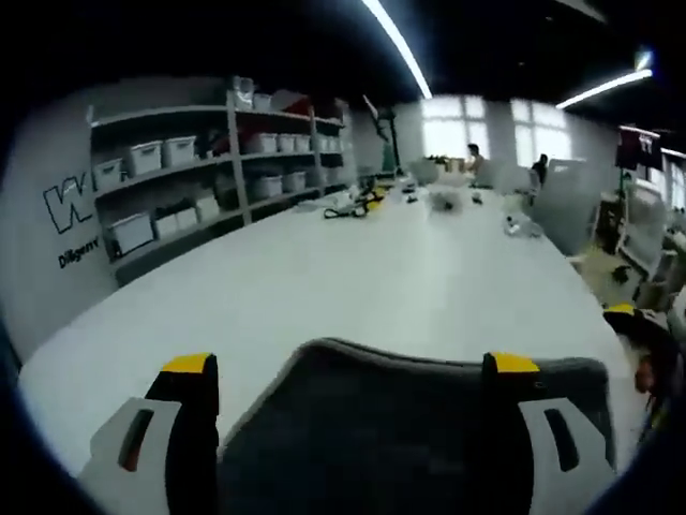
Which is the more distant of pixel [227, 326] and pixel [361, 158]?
pixel [361, 158]
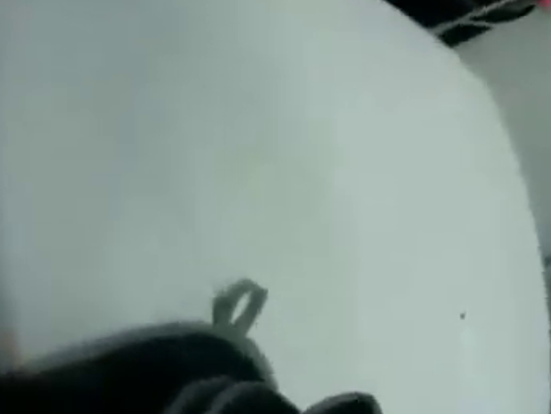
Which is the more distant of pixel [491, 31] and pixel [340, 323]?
pixel [491, 31]
